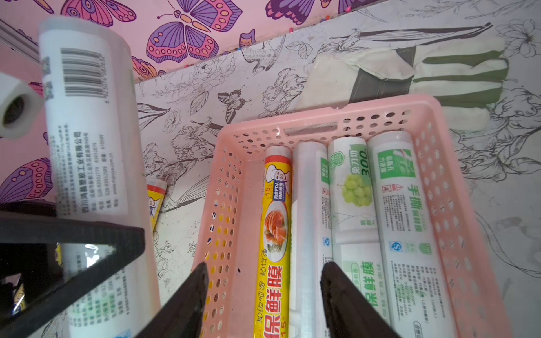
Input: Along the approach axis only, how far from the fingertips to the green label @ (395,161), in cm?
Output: 12.7 cm
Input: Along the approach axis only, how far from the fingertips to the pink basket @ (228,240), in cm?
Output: 12.7 cm
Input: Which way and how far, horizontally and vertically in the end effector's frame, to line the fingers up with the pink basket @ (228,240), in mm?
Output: Left 52 mm, then down 113 mm
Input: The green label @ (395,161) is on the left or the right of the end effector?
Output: Right
